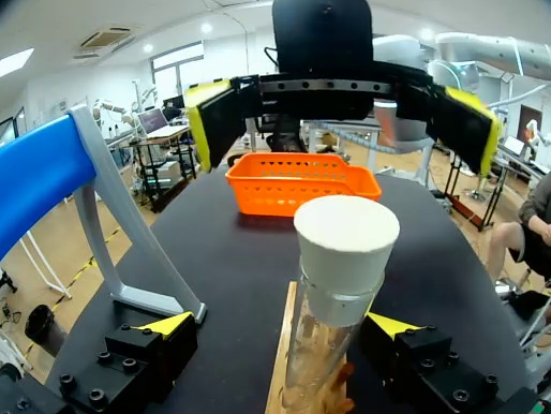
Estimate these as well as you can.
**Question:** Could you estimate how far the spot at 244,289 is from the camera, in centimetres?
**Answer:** ~29.7 centimetres

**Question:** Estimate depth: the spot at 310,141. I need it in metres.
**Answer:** ~1.777 metres

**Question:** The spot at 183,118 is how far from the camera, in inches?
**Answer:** ~81.9 inches

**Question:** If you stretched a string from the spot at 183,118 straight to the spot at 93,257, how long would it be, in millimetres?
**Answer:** ~1590 millimetres

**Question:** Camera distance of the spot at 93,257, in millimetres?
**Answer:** ~1479 millimetres

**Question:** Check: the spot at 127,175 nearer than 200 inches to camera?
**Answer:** yep

